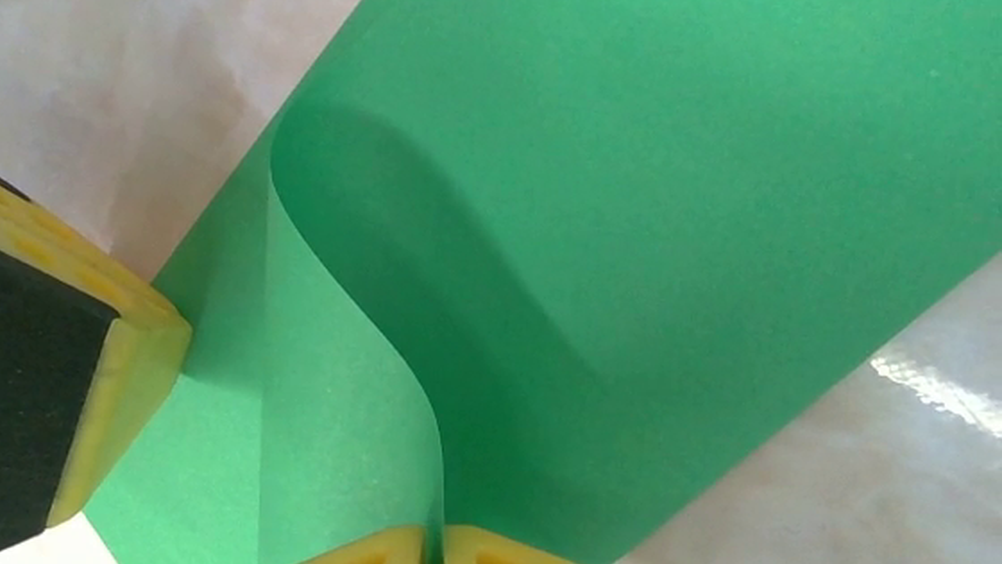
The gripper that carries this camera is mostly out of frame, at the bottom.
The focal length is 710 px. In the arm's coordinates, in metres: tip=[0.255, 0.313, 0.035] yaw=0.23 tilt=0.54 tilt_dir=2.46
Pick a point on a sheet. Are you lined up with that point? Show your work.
Sheet: at (679, 144)
Where the gripper would land: (484, 502)
Error right in the image ≈ 0.031 m
Error up in the image ≈ 0.056 m
Image right, in the arm's axes = (cos(yaw), sin(yaw)) = (cos(0.23), sin(0.23)) = (0.974, 0.228)
Image up, in the arm's axes = (-sin(yaw), cos(yaw)) = (-0.228, 0.974)
Move = error right · image right + error up · image up = 0.031 · (0.974, 0.228) + 0.056 · (-0.228, 0.974) = (0.017, 0.062) m
Target = tip + move = (0.255, 0.313) + (0.017, 0.062) = (0.272, 0.375) m
Length of the move = √(0.017² + 0.062²) = 0.064 m
Lined up (within 0.02 m)? 0.064 ≥ 0.02, so no
